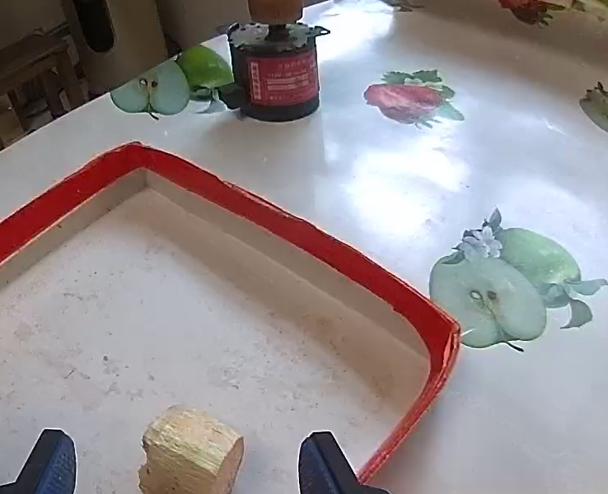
Input: Next: point (43, 310) or point (104, 46), which is closer to the camera?
Output: point (43, 310)
Input: Tell me the distance between the camera and point (207, 176). Report lengths in centimetres. Digits only.
Output: 24.5
Input: Estimate the distance between the camera and point (268, 484). Report lengths in centimetres. Digits only.
Output: 16.6
Input: I need to know if point (76, 90) is closer than 82 cm to the camera. Yes or no?
Output: No.
Input: How much is the distance from point (43, 310) to point (76, 90), in centimetres? Digits only.
Output: 142.6
